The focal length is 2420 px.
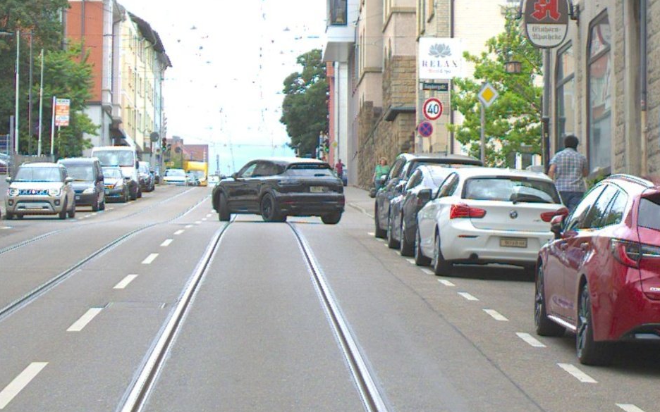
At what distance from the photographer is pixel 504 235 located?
3044 centimetres

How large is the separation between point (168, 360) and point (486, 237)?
43.3 ft

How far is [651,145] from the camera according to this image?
3812 cm

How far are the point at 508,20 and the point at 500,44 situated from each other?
85 cm

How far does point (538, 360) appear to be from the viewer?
18.4 metres

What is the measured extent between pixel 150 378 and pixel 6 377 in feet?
3.19

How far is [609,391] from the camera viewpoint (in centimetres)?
1621

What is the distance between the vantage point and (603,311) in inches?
729

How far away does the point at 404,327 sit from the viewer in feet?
68.9

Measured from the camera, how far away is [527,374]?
1715cm

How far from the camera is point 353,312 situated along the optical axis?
76.5ft

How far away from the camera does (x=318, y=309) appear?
23588mm

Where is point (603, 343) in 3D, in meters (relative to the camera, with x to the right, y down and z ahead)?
(2.06, 1.03, 18.17)

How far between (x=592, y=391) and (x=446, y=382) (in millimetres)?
976

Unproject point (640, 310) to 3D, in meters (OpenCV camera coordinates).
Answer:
(2.21, 0.75, 17.28)

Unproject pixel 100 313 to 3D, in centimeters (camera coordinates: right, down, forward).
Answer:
(-213, 99, 2242)
